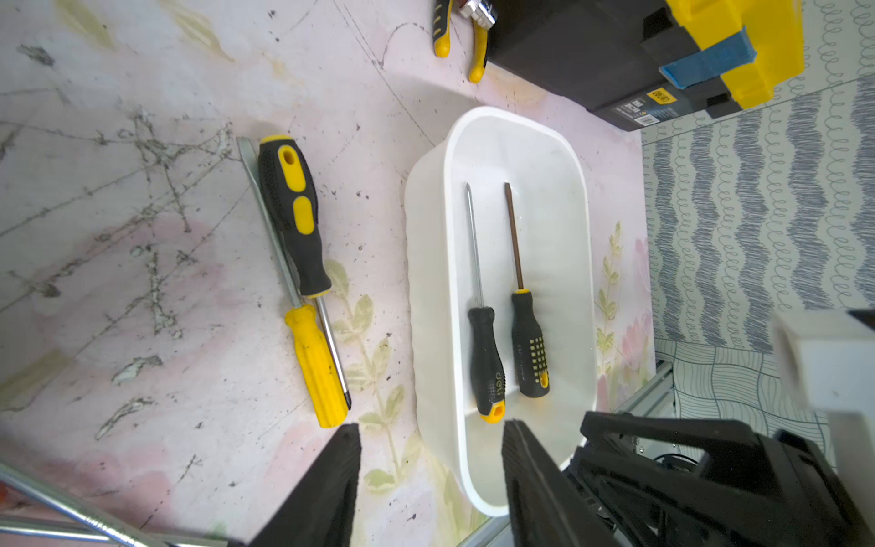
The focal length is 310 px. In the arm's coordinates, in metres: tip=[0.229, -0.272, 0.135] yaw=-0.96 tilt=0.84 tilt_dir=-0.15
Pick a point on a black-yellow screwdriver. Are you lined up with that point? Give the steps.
Black-yellow screwdriver: at (291, 213)
Spot straight below the gripper: (321, 376)
Offset right in the picture ≈ -0.021 m
Offset up in the picture ≈ 0.085 m
Picture right, in the arm's axes = (cos(yaw), sin(yaw)) = (cos(-0.96), sin(-0.96)) = (0.574, -0.819)
Picture up, in the arm's axes = (-sin(yaw), cos(yaw)) = (0.819, 0.574)
Move = offset right × picture right + offset up × picture up = -0.021 × (0.574, -0.819) + 0.085 × (0.819, 0.574) = (0.058, 0.066) m
New position = tip + move = (0.229, -0.272) + (0.058, 0.066) = (0.287, -0.206) m
Distance to move = √(0.058² + 0.066²) = 0.088 m
Lined up (within 0.02 m)? 0.088 ≥ 0.02, so no
